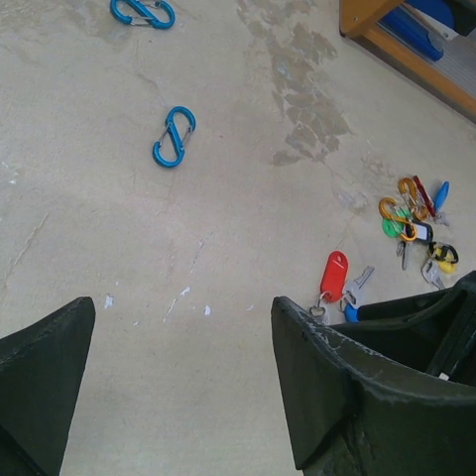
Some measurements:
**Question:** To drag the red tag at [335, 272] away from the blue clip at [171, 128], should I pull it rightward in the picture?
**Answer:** yes

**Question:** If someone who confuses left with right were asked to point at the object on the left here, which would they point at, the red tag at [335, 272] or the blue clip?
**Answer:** the red tag

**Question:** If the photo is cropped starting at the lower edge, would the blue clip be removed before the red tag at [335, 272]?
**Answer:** no

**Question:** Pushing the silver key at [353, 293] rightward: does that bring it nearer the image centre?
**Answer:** no

